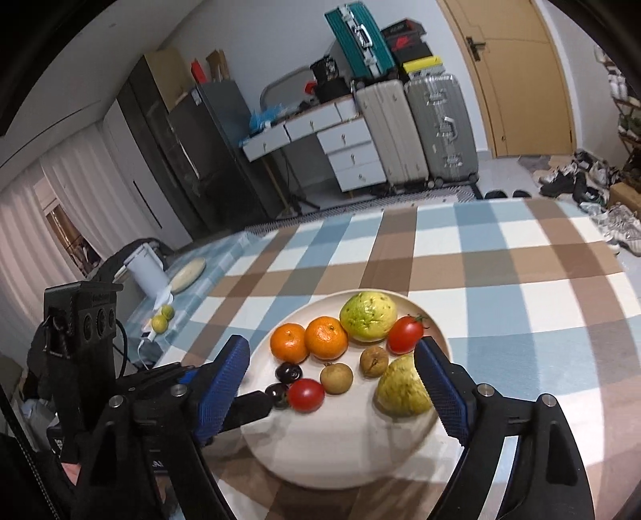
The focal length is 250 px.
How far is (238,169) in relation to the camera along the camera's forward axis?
1844 millimetres

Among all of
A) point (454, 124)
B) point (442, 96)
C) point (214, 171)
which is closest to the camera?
point (442, 96)

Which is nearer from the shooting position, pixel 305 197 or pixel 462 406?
pixel 462 406

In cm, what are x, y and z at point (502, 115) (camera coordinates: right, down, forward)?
(144.1, -136.7, 135.2)

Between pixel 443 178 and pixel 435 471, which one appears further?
pixel 443 178

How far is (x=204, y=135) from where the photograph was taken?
168.9 cm

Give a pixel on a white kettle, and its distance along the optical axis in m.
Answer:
(146, 270), 0.885 m

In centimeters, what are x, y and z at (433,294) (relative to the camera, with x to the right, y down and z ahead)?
(11.3, 1.9, 25.7)

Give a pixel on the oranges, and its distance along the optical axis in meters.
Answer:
[327,337], 0.223 meters

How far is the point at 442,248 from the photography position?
1.015 feet

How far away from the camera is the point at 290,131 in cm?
154.7

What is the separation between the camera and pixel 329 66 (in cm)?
119.3

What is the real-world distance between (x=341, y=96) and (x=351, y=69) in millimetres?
222

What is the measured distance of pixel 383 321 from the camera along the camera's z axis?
0.697 feet

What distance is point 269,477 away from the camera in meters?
0.159

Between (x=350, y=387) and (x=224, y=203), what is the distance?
240.0 centimetres

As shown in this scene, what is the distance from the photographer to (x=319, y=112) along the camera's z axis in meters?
1.420

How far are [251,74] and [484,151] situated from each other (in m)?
2.262

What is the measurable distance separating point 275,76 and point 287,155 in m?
0.829

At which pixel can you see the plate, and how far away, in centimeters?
[353,452], 15.8 centimeters
